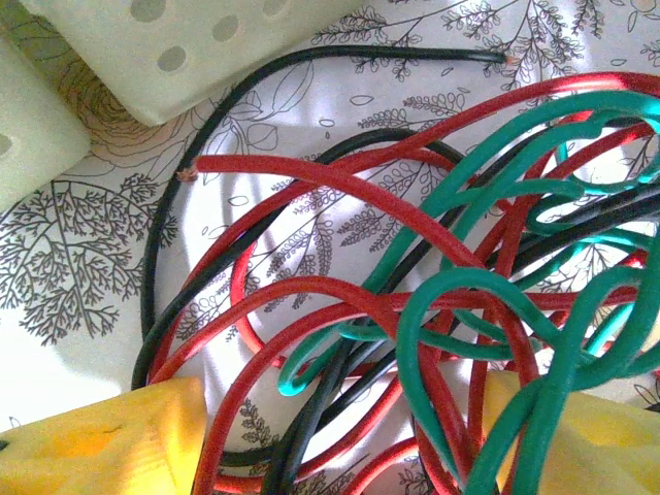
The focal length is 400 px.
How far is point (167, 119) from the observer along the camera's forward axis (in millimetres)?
109

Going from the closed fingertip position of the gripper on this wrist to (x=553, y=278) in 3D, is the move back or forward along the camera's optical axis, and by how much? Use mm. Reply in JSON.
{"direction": "forward", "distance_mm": 17}

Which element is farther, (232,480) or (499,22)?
(499,22)

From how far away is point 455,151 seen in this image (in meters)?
0.11

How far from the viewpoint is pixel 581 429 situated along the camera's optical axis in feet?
0.23

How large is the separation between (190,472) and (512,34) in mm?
154

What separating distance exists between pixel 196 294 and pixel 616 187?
0.386 feet

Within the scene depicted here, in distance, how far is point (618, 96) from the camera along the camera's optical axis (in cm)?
7.6

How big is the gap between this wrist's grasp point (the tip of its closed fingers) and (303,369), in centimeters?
1.1

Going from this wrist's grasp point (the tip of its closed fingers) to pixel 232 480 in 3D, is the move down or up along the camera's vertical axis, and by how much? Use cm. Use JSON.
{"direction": "down", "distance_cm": 2.0}

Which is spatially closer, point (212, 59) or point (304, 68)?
point (212, 59)

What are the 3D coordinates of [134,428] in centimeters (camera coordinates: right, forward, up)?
(-3.4, 6.9, -3.1)

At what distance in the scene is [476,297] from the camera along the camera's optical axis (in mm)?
78

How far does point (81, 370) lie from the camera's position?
0.10 meters

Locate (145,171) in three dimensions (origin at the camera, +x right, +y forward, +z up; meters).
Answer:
(-0.052, 0.111, 0.021)

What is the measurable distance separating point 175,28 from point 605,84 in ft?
0.31

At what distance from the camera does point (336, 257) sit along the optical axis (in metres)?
0.11

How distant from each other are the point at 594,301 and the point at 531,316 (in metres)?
0.01

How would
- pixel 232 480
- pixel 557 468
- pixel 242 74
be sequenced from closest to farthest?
pixel 557 468 → pixel 232 480 → pixel 242 74

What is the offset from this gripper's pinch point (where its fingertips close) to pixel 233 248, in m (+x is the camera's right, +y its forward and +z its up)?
(-0.026, 0.005, 0.034)

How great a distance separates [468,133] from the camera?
4.72 inches

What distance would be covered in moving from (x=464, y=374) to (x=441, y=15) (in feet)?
0.37

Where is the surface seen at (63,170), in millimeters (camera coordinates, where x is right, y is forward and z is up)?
(-69, 102, 20)

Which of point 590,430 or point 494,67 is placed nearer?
point 590,430

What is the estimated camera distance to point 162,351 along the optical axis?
0.10m

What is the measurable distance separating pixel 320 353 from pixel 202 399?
0.03 metres

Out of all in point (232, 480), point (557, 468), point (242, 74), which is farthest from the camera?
point (242, 74)
